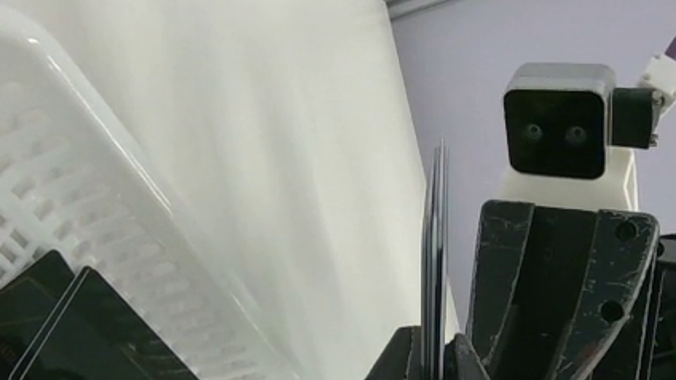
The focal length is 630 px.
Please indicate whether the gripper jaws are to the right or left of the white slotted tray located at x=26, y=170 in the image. right
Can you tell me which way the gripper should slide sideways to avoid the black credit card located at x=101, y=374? right
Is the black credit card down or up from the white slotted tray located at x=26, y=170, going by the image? down
